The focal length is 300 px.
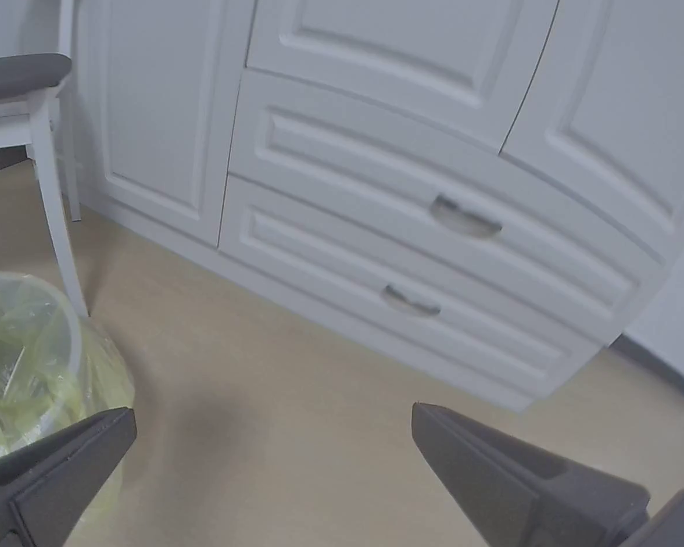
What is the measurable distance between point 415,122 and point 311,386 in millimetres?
467

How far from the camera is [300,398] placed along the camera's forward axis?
512 millimetres

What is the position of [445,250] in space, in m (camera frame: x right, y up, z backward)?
(0.169, 0.036, -0.494)

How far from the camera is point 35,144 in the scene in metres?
0.225

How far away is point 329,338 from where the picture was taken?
64.8cm

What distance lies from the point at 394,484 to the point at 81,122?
1.007 meters

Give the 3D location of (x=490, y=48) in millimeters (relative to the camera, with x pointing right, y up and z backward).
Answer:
(211, 284, -329)

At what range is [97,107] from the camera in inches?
18.32

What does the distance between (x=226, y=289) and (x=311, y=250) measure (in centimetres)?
23.2

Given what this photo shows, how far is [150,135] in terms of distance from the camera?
0.488m

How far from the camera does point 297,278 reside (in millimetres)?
602

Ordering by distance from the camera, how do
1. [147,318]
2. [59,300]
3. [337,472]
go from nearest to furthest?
[59,300] < [337,472] < [147,318]

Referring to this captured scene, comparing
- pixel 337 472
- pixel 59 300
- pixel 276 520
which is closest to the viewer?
pixel 59 300

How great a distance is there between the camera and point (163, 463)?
0.336 m

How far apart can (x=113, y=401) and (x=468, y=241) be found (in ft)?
1.680

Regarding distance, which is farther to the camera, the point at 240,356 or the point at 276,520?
the point at 240,356

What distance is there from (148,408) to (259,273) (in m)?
0.344

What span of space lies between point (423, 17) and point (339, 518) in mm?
699

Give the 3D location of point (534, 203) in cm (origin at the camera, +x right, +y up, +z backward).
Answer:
(29.0, 9.8, -42.1)

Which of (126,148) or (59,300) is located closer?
(59,300)

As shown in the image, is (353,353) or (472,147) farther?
(353,353)

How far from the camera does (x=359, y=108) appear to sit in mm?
403

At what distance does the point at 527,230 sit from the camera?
1.453 feet
